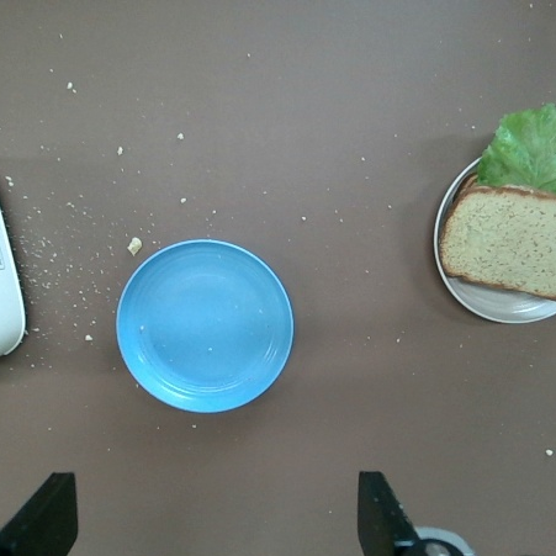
What left-right shift would put the TCP in line with the blue plate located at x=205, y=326? A rough figure will do. Write numbers in words.
left four centimetres
